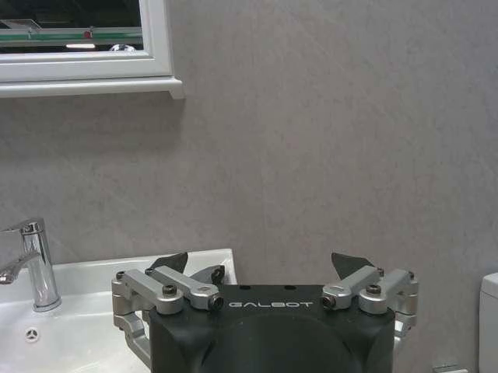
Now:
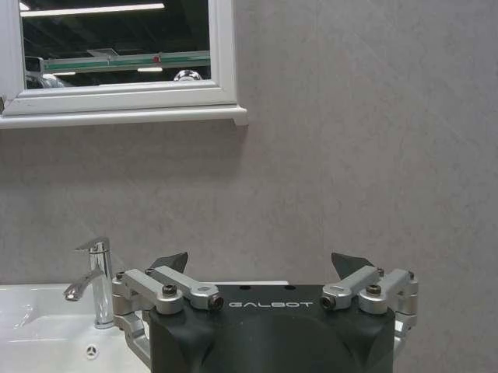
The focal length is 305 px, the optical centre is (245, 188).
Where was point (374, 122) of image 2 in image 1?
[305, 95]
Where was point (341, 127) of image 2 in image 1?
[275, 100]
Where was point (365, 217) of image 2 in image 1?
[300, 185]
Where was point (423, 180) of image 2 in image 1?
[350, 149]
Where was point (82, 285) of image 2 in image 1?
[15, 267]
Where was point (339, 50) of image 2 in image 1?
[271, 25]
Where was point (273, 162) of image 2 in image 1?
[212, 135]
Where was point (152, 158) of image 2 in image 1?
[87, 133]
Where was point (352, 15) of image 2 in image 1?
out of view
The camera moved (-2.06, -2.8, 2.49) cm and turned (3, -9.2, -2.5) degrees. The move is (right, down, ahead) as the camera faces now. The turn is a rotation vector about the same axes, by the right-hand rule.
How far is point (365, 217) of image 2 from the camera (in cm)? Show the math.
Same point in image 1: (300, 185)
Lens distortion: small
Without the rotation = (300, 185) rotated by (-3, 9.2, 2.5) degrees = (352, 205)
Parallax in x = 352 − 365 = -13 px
Pixels from centre = 352 − 245 = 107 px
Depth = (focal length × move right − pixels from centre × move ahead) ÷ parallax = (305 × (-2.06) − 107 × 2.49) ÷ (-13) = (-628.3 − 266.43) ÷ (-13) = -894.73 ÷ (-13) = 68.8 cm
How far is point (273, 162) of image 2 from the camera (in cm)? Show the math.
Same point in image 1: (212, 135)
Lens distortion: small
Without the rotation = (212, 135) rotated by (-3, 9.2, 2.5) degrees = (263, 151)
Parallax in y = 151 − 162 = -11 px
Pixels from centre = 151 − 188 = -37 px
Depth = (focal length × move down − pixels from centre × move ahead) ÷ parallax = (305 × (-2.8) − (-37) × 2.49) ÷ (-11) = (-854 − (-92.13)) ÷ (-11) = -761.87 ÷ (-11) = 69.3 cm
